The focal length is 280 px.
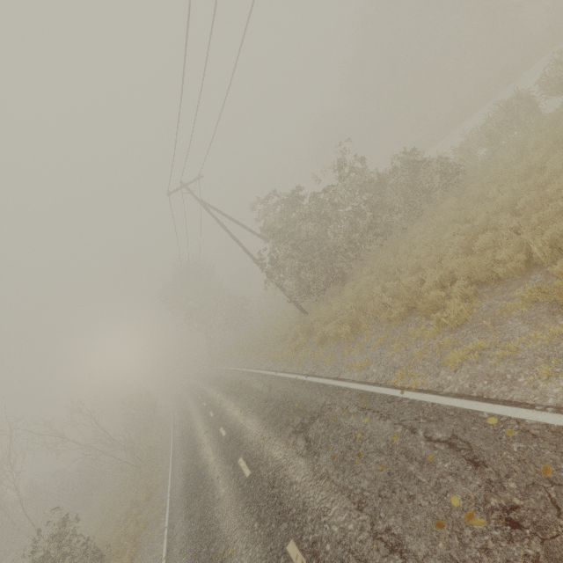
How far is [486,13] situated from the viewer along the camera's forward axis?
23219 mm

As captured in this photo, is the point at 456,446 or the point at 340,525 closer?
the point at 456,446

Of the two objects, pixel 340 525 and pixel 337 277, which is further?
pixel 337 277

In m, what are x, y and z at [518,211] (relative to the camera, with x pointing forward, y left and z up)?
(8.46, -7.13, 2.10)

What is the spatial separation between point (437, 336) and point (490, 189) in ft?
25.5

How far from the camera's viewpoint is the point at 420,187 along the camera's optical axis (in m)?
14.2

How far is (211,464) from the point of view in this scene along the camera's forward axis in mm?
11781

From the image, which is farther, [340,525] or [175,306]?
[175,306]

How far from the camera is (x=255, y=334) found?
29672mm

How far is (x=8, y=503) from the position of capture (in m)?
27.2

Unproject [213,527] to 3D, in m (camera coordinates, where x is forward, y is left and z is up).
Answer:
(8.05, 1.95, -7.03)

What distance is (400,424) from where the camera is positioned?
5.59m

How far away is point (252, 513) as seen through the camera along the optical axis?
23.2 ft

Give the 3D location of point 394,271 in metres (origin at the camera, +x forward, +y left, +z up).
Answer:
(12.66, -5.08, 0.45)

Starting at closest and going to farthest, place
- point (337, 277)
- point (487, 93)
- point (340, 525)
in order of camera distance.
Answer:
1. point (340, 525)
2. point (337, 277)
3. point (487, 93)

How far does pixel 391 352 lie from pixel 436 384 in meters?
2.14

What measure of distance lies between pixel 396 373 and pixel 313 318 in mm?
9565

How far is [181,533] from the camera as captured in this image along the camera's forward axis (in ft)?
30.9

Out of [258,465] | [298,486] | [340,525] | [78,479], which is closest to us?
[340,525]

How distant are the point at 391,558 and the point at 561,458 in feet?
8.33

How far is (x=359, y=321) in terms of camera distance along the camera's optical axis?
10.8 m

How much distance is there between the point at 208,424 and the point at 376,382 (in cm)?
1326
